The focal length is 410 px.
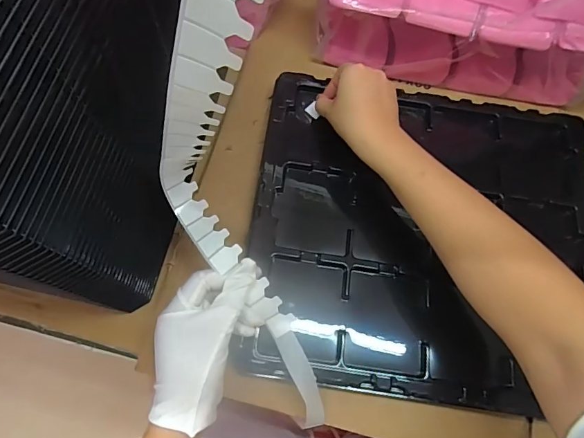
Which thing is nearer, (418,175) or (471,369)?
(418,175)

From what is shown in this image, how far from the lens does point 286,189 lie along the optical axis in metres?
0.446

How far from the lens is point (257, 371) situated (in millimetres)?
383

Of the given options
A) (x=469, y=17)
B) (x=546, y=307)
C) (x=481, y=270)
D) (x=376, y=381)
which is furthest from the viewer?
(x=469, y=17)

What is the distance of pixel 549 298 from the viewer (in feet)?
0.990

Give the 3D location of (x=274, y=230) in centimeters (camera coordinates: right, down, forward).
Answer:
(-1.9, 1.2, 43.3)

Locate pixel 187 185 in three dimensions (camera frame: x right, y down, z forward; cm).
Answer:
(-9.6, -3.1, 37.4)

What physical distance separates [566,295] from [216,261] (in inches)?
10.60

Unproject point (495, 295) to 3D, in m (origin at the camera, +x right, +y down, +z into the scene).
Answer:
(0.161, 0.060, 0.329)

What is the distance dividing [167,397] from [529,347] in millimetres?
277

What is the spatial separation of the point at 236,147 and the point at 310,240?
14.8 centimetres

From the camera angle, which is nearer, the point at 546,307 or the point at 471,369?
the point at 546,307

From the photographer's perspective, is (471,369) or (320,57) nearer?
(471,369)

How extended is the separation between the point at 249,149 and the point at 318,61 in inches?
6.22

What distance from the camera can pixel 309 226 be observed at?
0.440m

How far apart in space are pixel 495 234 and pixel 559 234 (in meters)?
0.173

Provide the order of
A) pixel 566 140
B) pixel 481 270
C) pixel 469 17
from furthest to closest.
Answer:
1. pixel 566 140
2. pixel 469 17
3. pixel 481 270

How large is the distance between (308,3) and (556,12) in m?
0.293

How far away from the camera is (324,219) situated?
0.442m

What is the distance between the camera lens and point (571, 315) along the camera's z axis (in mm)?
290

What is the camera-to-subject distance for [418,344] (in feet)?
1.328

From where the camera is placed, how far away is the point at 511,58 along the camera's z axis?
50.4 centimetres

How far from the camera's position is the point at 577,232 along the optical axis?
44.9 centimetres
